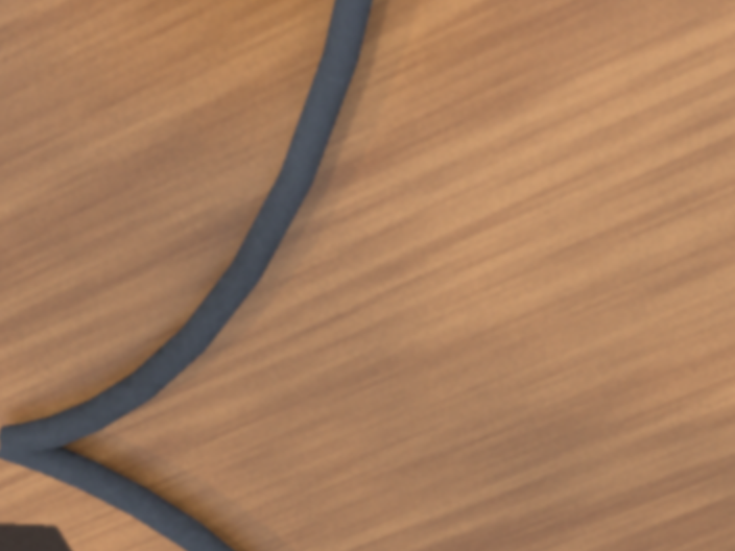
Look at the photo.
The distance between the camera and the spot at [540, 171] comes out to seven inches.
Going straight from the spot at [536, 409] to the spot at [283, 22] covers three inches.
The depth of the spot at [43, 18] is seven inches.
